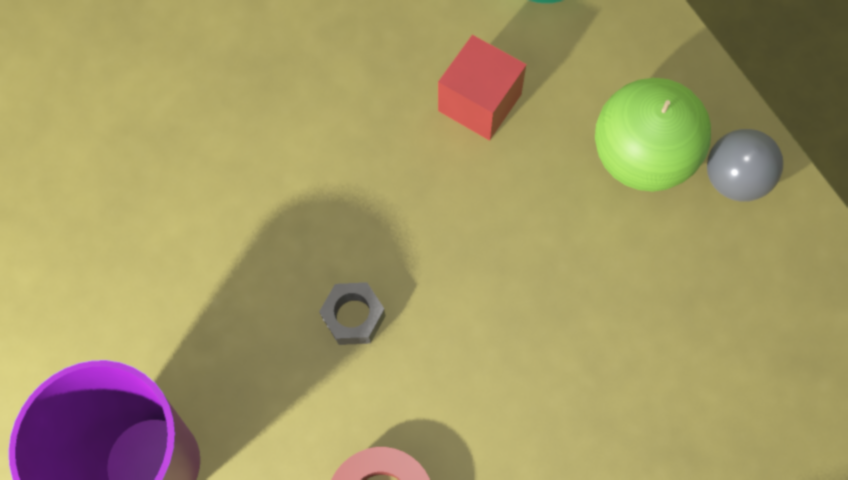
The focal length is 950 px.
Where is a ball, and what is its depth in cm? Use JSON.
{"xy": [745, 165], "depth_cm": 53.8}
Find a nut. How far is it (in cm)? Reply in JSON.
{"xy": [348, 295], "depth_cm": 54.7}
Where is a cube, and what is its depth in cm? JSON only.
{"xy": [480, 87], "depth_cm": 56.0}
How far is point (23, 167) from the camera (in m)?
0.591
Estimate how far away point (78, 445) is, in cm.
49.5
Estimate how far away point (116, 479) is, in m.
0.524
